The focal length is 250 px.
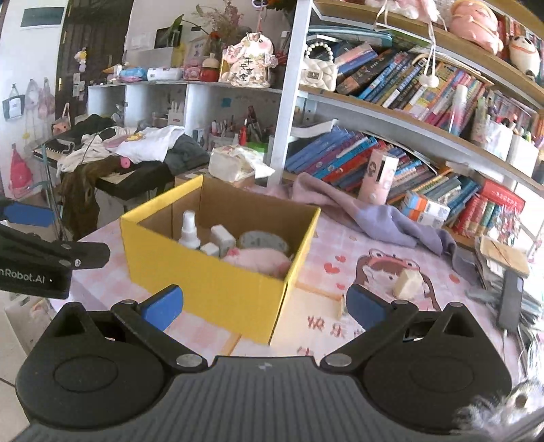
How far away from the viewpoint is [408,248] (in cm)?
60.5

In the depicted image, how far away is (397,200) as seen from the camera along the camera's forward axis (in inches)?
27.74

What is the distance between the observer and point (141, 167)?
2.361 ft

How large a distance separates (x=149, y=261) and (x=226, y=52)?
656 mm

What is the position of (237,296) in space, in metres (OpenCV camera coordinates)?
(-0.029, 0.080, 0.284)

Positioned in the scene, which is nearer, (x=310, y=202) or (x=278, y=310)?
(x=278, y=310)

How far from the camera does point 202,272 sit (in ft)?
0.94

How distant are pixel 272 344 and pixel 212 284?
0.388 ft

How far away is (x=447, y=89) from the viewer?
51.4cm

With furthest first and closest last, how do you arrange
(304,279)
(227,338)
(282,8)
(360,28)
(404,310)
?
(282,8) → (360,28) → (304,279) → (227,338) → (404,310)

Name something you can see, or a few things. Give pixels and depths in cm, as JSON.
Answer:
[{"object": "white charger", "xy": [223, 238], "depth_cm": 43.8}, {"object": "box", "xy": [204, 275], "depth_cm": 28.8}, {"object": "bottle", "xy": [189, 231], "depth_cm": 34.5}]

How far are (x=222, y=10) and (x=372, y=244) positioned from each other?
0.98 meters

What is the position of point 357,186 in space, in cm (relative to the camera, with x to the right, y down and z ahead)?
(30.1, -12.6, 76.3)

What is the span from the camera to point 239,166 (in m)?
0.62

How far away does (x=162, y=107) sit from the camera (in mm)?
1170

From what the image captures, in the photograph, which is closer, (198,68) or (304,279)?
(304,279)

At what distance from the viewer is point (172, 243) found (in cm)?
28.5

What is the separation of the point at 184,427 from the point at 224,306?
27.5cm
